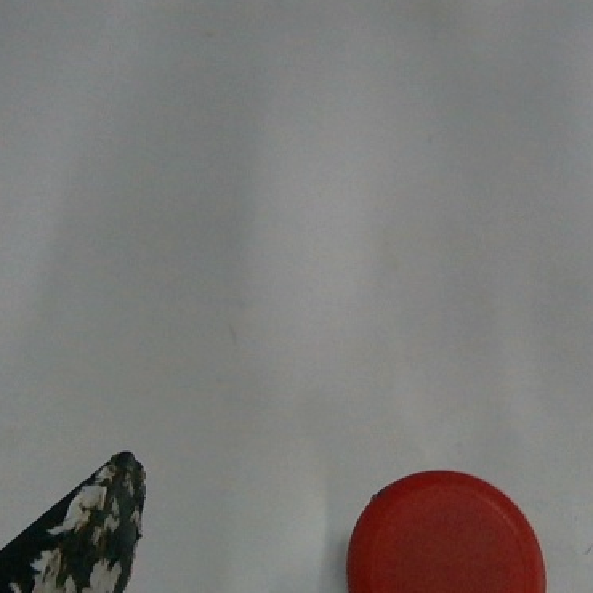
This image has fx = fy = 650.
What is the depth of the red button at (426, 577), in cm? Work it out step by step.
Real size ≈ 3.9 cm
Endpoints: (346, 577), (545, 577)
Apparent size = 545 - 346 = 199 px
Distance = focal length * real size / apparent size = 650 * 3.9 / 199 = 12.7 cm
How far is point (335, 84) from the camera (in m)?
0.292
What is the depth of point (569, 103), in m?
0.288
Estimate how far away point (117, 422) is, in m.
0.216
